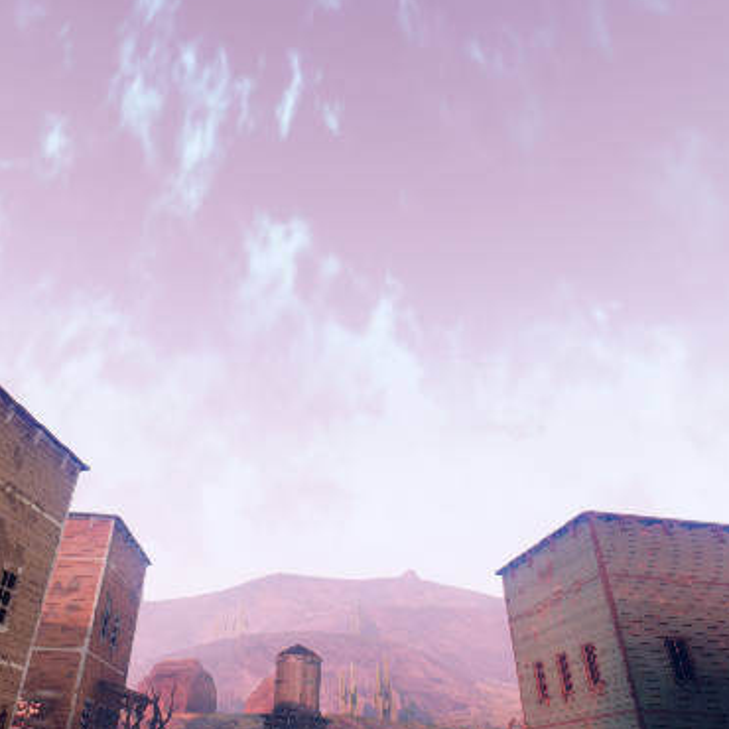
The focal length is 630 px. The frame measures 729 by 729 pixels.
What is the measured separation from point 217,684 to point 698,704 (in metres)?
72.9

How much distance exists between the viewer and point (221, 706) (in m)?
79.3

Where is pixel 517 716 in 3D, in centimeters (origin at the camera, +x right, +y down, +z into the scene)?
(1460, 3465, 7111)

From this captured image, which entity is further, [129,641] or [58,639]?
[129,641]

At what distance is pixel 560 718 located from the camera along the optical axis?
26614 millimetres

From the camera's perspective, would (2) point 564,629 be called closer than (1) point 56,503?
No

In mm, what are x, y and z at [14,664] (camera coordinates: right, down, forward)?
(-9945, 8295, 17957)

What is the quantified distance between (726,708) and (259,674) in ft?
227

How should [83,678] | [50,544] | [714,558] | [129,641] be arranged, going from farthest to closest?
[129,641]
[83,678]
[714,558]
[50,544]

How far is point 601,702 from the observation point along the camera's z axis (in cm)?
2417

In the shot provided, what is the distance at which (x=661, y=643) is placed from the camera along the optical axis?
933 inches

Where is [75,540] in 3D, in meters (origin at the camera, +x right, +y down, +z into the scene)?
(-15.01, 8.83, 32.31)

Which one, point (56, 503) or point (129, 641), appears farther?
point (129, 641)

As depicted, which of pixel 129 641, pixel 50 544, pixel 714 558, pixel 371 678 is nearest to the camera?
pixel 50 544

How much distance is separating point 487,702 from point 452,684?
15.6 feet

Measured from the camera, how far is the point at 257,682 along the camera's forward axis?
266 ft

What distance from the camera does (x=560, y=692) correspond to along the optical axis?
87.5 ft

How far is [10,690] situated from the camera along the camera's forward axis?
17.8m

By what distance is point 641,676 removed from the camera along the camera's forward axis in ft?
75.4

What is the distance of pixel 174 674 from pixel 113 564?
36.2m

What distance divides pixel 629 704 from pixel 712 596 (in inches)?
206

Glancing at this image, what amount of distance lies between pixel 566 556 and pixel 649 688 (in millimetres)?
5056

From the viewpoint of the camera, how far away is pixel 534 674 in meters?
28.6
